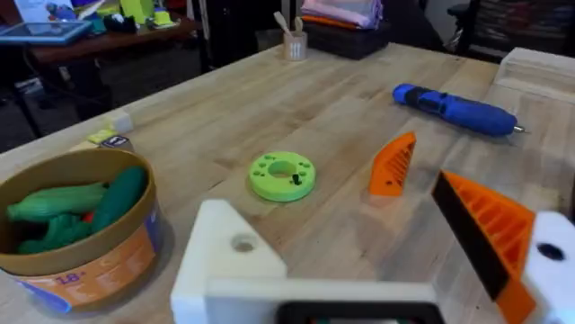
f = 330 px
| further back: the spot at <66, 306> or the spot at <452, 270> | spot at <452, 270> |
| measured depth of the spot at <547, 109> (centimetres) | 63.0 |
| the spot at <411, 258> observed depth (centimetres) | 35.5 |
| the spot at <553, 171> range from camera (centimetres) | 47.6 |
| the spot at <75, 214> camera depth (centimetres) | 32.1 |
| viewer distance to the spot at <540, 67> (centimetres) | 68.1 |
| the spot at <547, 109> distance from the spot at <411, 258> (centimetres) | 50.5 |
